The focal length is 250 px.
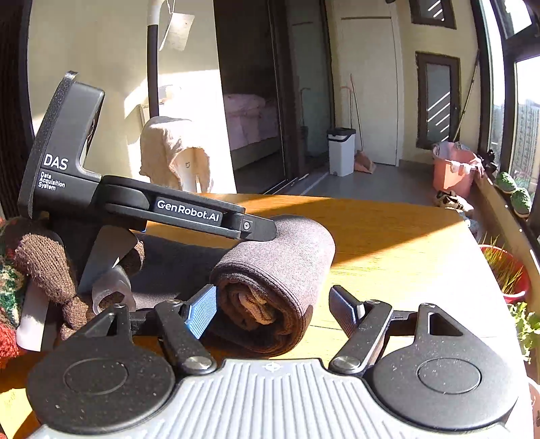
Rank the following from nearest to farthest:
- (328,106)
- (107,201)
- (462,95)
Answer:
1. (107,201)
2. (462,95)
3. (328,106)

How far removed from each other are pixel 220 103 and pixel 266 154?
151.5 cm

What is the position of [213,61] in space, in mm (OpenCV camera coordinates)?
(-249, -688, 856)

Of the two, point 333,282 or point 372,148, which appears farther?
point 372,148

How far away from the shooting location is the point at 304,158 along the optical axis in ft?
6.478

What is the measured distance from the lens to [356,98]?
2118 millimetres

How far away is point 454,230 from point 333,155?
6.072 feet

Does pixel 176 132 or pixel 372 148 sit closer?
pixel 176 132

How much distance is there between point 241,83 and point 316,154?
0.984 meters

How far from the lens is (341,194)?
5.849 feet

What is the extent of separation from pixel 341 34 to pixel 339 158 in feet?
4.392

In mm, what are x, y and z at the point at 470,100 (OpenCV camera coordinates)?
(1832, -1181, 1556)

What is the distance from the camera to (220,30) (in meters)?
1.308

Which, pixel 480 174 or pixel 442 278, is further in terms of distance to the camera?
pixel 480 174

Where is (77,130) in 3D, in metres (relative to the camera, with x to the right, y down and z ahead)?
(-0.106, -0.053, 0.097)

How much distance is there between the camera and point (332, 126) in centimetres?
234.8

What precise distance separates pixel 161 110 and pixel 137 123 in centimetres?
10.0

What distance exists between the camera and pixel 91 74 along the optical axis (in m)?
0.487

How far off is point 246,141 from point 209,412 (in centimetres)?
225.4

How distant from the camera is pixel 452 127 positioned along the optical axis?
1.801 m

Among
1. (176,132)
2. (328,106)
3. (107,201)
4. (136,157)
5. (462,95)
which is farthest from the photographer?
(328,106)

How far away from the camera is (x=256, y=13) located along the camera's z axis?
1294 mm

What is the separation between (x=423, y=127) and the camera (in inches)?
78.07
